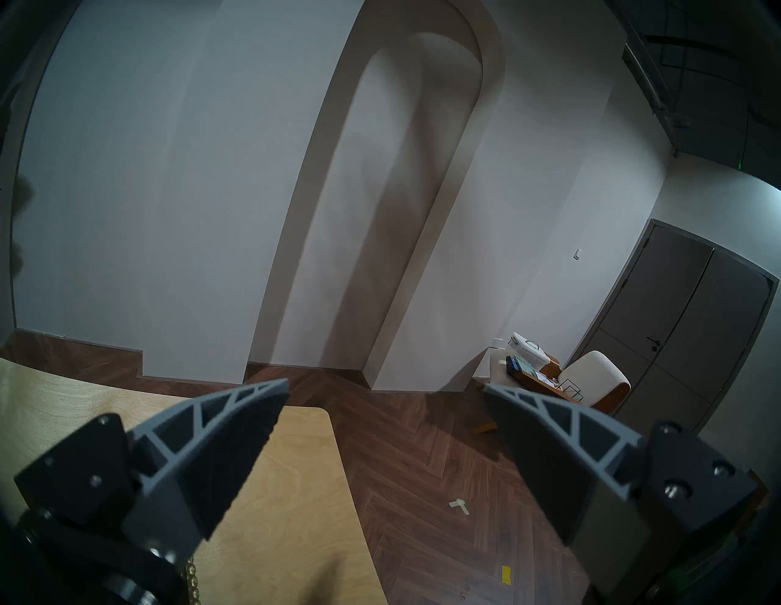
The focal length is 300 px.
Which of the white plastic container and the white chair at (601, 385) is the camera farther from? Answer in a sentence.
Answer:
When the white plastic container and the white chair at (601, 385) are compared by camera distance, the farther is the white plastic container.
